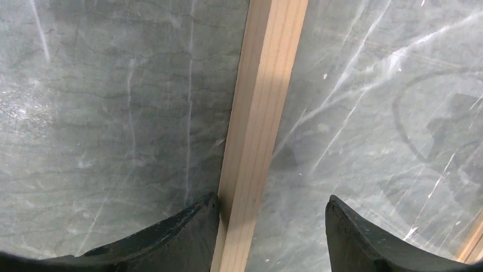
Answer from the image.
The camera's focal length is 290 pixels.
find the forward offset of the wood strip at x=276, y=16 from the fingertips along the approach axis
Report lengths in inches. 1.4
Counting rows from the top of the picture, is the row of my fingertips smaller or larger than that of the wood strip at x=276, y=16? larger
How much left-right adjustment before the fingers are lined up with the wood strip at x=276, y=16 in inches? right 0.1
